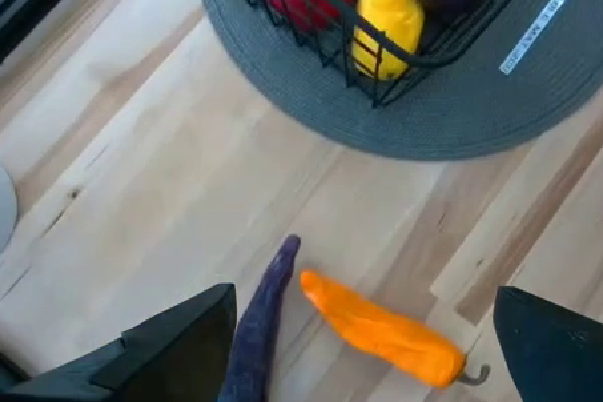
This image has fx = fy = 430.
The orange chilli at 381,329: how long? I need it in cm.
14.4 centimetres
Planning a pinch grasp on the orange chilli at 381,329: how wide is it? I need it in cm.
3.3 centimetres
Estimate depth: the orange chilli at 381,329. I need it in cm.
28.7 centimetres
